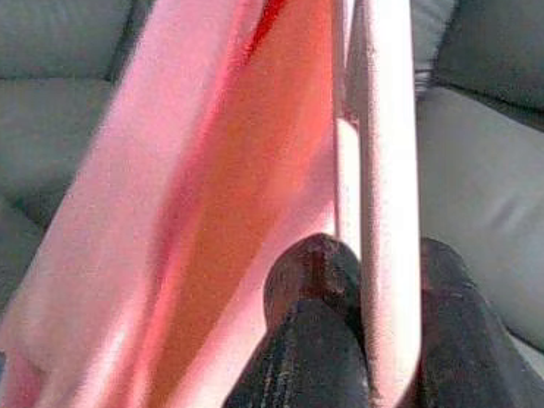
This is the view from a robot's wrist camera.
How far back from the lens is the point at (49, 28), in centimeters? 91.0 cm
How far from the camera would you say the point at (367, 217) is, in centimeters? 6.8 cm
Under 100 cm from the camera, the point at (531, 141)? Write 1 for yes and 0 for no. 1
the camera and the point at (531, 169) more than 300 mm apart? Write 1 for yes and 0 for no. 1
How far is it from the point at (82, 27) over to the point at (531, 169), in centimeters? 68.7 cm
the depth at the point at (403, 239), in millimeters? 66 mm
